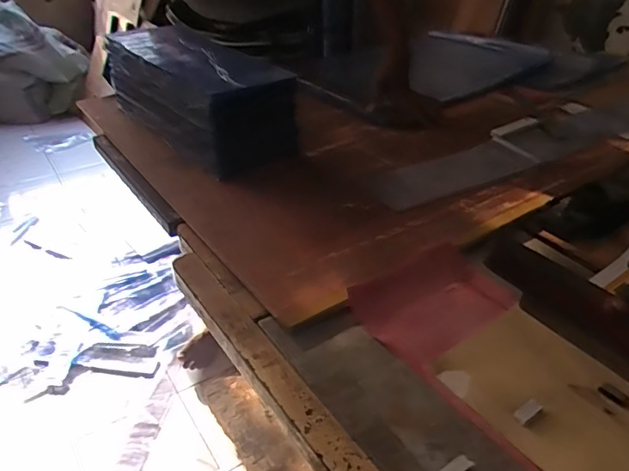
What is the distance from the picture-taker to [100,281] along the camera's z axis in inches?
76.12

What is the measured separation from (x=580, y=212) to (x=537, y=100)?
52.4cm

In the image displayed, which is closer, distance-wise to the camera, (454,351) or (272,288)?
(454,351)

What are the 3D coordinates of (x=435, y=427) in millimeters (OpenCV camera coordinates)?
(109, 174, 472)

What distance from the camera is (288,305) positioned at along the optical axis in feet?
1.918

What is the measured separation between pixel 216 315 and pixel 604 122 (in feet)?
2.681

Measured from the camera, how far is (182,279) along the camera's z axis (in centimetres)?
64.2

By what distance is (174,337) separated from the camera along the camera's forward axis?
1.761 meters

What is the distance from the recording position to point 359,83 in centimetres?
128.9

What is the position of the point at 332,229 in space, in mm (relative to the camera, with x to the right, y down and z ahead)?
(24, -9, 716)

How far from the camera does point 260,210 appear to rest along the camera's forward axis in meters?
0.738

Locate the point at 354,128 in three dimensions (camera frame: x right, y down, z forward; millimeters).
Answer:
(76, -205, 996)

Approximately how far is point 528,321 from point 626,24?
1584mm

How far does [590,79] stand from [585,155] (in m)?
0.476

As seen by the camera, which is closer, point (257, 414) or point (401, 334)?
point (401, 334)

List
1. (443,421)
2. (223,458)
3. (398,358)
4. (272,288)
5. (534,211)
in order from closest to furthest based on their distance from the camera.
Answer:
1. (443,421)
2. (398,358)
3. (272,288)
4. (534,211)
5. (223,458)

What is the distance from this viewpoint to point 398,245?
67.7 cm

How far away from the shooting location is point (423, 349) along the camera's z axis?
1.805ft

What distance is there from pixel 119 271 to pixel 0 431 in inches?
25.49

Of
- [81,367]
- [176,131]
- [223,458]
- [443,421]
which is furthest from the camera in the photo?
[81,367]

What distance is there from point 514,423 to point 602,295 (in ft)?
0.454

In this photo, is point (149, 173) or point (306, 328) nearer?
point (306, 328)

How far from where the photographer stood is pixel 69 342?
66.70 inches
